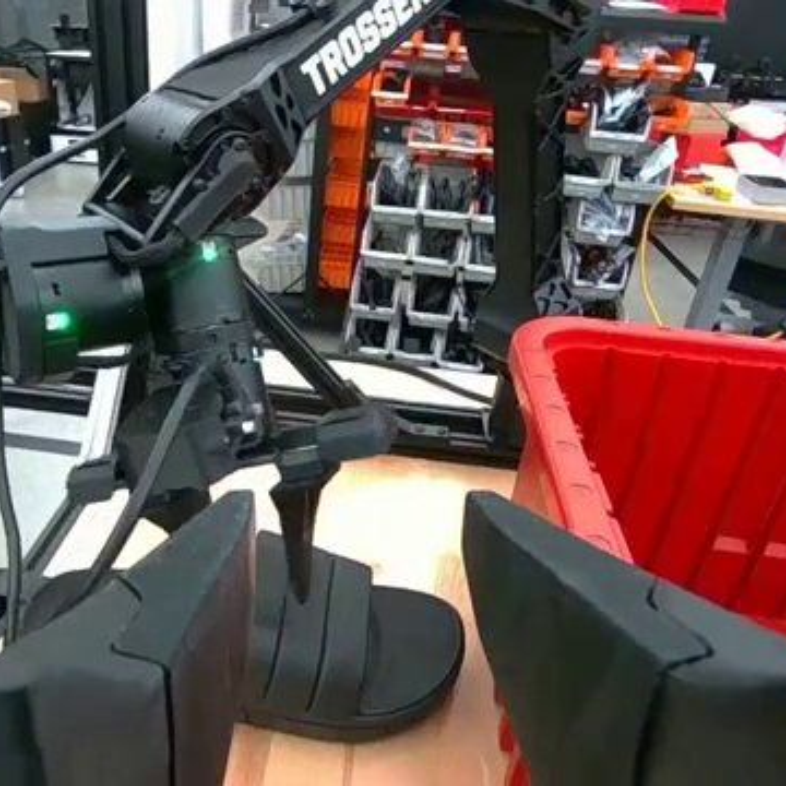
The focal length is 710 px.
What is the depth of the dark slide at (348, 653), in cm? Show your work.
Physical size ≈ 10.3 cm
Opposite edges: (333, 741), (365, 565)
Size in the image = sqrt((365 - 333)^2 + (741 - 565)^2) = 179 px
Depth = focal length * physical size / size in the image = 710 * 10.3 / 179 = 40.9 cm
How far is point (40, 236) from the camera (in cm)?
33.2
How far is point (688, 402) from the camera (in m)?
0.424
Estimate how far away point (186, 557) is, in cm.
8.0
